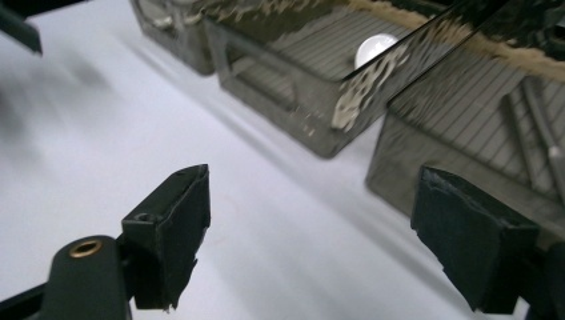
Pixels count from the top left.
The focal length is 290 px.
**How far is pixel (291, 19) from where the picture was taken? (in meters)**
0.34 meters

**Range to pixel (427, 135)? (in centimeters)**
15 centimeters

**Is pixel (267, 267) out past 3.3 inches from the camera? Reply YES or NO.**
YES

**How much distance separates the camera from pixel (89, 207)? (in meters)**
0.22 meters

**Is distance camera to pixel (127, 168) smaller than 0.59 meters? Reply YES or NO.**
YES

